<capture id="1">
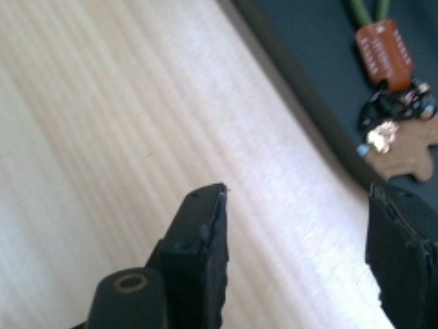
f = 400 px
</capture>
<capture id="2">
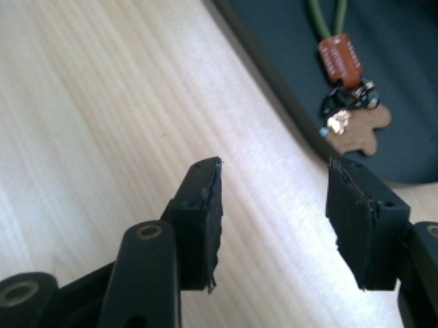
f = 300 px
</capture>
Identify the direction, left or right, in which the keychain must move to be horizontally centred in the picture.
left
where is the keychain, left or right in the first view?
right
